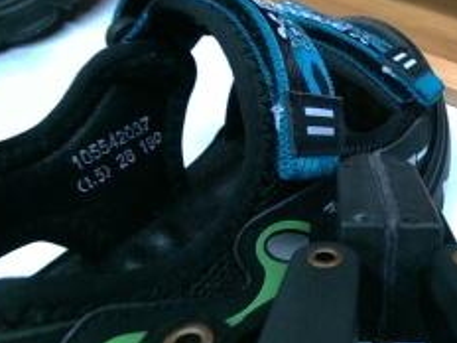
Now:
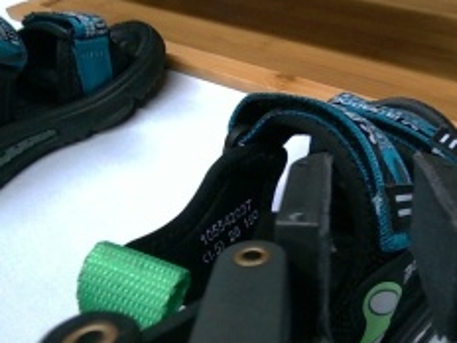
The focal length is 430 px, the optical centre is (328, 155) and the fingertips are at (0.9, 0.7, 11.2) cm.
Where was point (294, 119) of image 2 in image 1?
[182, 2]
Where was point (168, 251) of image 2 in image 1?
[13, 172]
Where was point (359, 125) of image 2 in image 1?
[266, 13]
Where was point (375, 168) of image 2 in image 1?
[279, 68]
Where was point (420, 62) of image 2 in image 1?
out of view
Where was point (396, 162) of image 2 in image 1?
[316, 69]
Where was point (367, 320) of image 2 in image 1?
[265, 268]
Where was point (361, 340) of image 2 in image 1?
[257, 294]
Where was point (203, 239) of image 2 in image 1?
[76, 162]
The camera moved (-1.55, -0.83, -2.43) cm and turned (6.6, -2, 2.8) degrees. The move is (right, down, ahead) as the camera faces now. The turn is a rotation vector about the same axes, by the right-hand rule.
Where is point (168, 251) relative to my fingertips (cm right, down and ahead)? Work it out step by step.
Match in image 1: (13, 172)
Lens distortion: small
With the camera's turn undone = (13, 172) rotated by (-6.6, 2, -2.8) degrees = (34, 236)
Disparity in x = 34 - 168 = -134 px
Pixels from centre = 34 - 328 = -294 px
Depth = (focal length · move right - pixels from centre · move ahead) / disparity = (430 · (-1.55) - (-294) · (-2.43)) / (-134) = (-666.5 - 714.42) / (-134) = -1380.92 / (-134) = 10.3 cm
Right of the camera = (x - centre x) · depth / focal length = (168 - 328) · 10.3 / 430 = -3.8 cm
Down from the camera = (y - centre y) · depth / focal length = (251 - 155) · 10.3 / 430 = 2.3 cm
From the fingertips = (right, down, depth) - fingertips = (-3.8, 2.3, 10.3) - (0.9, 0.7, 11.2) = (-4.7, 1.6, -0.9) cm
Between the fingers? maybe
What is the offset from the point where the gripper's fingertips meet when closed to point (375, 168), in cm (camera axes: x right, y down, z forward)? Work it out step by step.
Match in image 1: (279, 68)
Lens distortion: small
With the camera's turn undone = (279, 68) rotated by (-6.6, 2, -2.8) degrees = (292, 121)
Disparity in x = 292 - 375 = -83 px
Pixels from centre = 292 - 328 = -36 px
Depth = (focal length · move right - pixels from centre · move ahead) / disparity = (430 · (-1.55) - (-36) · (-2.43)) / (-83) = (-666.5 - 87.48) / (-83) = -753.98 / (-83) = 9.1 cm
Right of the camera = (x - centre x) · depth / focal length = (375 - 328) · 9.1 / 430 = 1.0 cm
Down from the camera = (y - centre y) · depth / focal length = (168 - 155) · 9.1 / 430 = 0.3 cm
From the fingertips = (right, down, depth) - fingertips = (1.0, 0.3, 9.1) - (0.9, 0.7, 11.2) = (0.1, -0.4, -2.1) cm
Between the fingers? maybe
